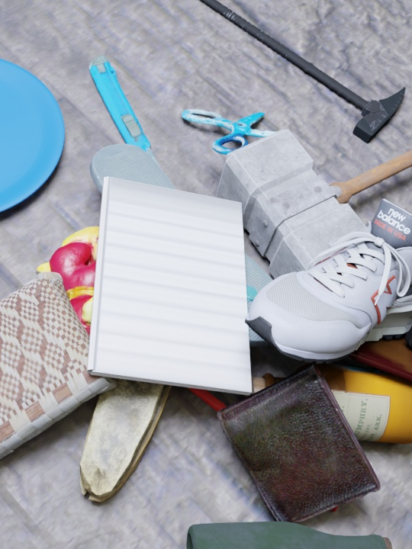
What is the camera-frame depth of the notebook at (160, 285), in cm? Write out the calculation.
Edge pixels: (168, 188), (168, 385)
True size parallel to the image plane ≈ 18.1 cm
Apparent size = 385 - 188 = 197 px
Focal length ≈ 700 px
Distance = focal length * true size / apparent size = 700 * 18.1 / 197 = 64.3 cm
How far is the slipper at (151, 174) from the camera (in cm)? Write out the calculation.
Edge pixels: (90, 164), (263, 340)
True size parallel to the image plane ≈ 24.7 cm
Apparent size = sqrt((263 - 90)^2 + (340 - 164)^2) = 247 px
Distance = focal length * true size / apparent size = 700 * 24.7 / 247 = 70.0 cm
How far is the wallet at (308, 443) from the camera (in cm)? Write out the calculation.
Edge pixels: (265, 387), (331, 509)
True size parallel to the image plane ≈ 12.1 cm
Apparent size = sqrt((331 - 265)^2 + (509 - 387)^2) = 139 px
Distance = focal length * true size / apparent size = 700 * 12.1 / 139 = 60.9 cm
